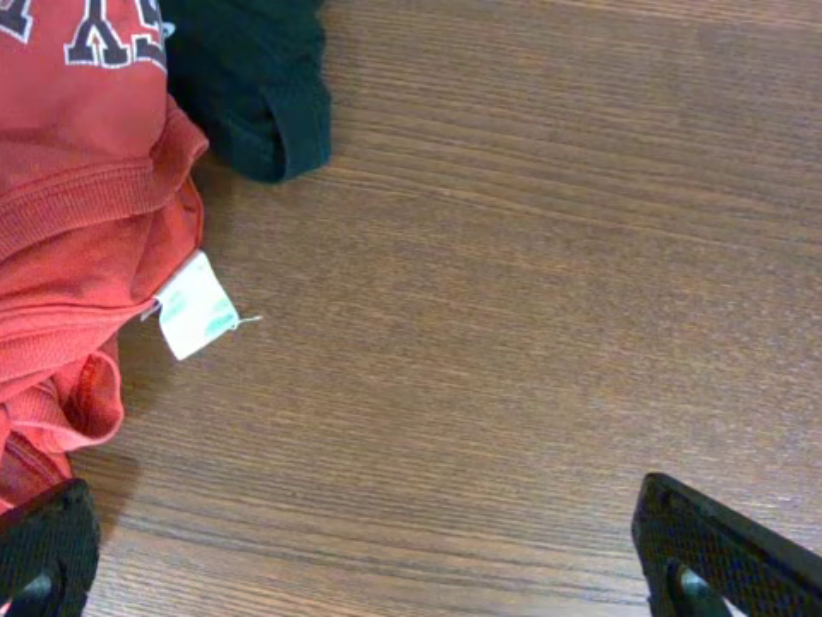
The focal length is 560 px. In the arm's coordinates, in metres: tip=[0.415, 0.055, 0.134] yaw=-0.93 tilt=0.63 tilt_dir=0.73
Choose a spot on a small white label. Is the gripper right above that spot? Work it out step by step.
Small white label: pixel (199, 316)
Spot straight below the gripper: (387, 446)
Gap right in the image ≈ -0.082 m
Gap up in the image ≈ 0.055 m
Image right, in the arm's axes = (cos(yaw), sin(yaw)) = (cos(-0.93), sin(-0.93)) = (0.598, -0.802)
Image up, in the arm's axes = (-sin(yaw), cos(yaw)) = (0.802, 0.598)
Move = gap right × image right + gap up × image up = -0.082 × (0.598, -0.802) + 0.055 × (0.802, 0.598) = (-0.005, 0.099) m
Goal = tip + move = (0.415, 0.055) + (-0.005, 0.099) = (0.410, 0.154) m
Distance to move = √((-0.005)² + 0.099²) = 0.099 m
Lined up (within 0.02 m)? 0.099 ≥ 0.02, so no
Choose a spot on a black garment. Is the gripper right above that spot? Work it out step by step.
Black garment: pixel (244, 43)
Spot straight below the gripper: (387, 446)
Gap right in the image ≈ -0.060 m
Gap up in the image ≈ 0.167 m
Image right, in the arm's axes = (cos(yaw), sin(yaw)) = (cos(-0.93), sin(-0.93)) = (0.598, -0.802)
Image up, in the arm's axes = (-sin(yaw), cos(yaw)) = (0.802, 0.598)
Move = gap right × image right + gap up × image up = -0.060 × (0.598, -0.802) + 0.167 × (0.802, 0.598) = (0.098, 0.148) m
Goal = tip + move = (0.415, 0.055) + (0.098, 0.148) = (0.513, 0.203) m
Distance to move = √(0.098² + 0.148²) = 0.178 m
Lined up (within 0.02 m)? 0.178 ≥ 0.02, so no
